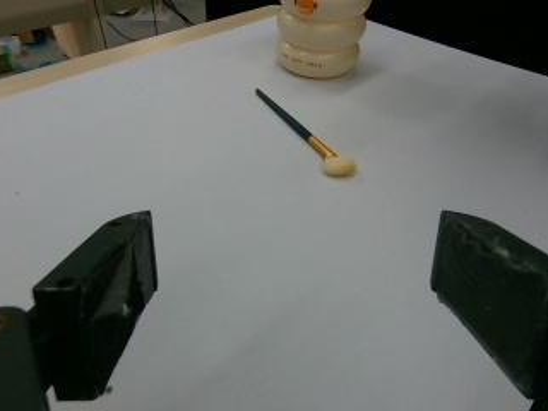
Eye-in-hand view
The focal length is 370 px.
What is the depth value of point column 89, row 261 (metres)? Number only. 0.071
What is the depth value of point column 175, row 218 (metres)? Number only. 0.274
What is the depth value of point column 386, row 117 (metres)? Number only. 0.393
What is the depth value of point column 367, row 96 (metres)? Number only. 0.423
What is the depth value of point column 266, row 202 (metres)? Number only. 0.291
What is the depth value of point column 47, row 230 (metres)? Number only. 0.258
